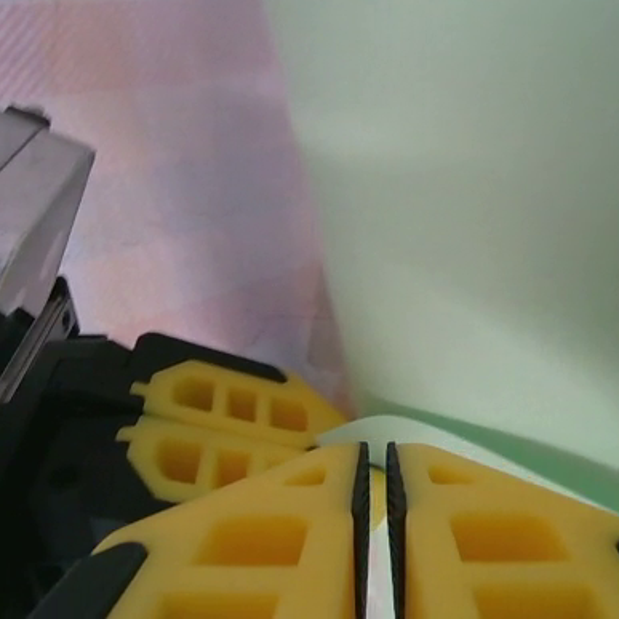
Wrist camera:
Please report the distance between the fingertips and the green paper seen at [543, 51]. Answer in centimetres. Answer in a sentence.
The gap is 6.9 cm.

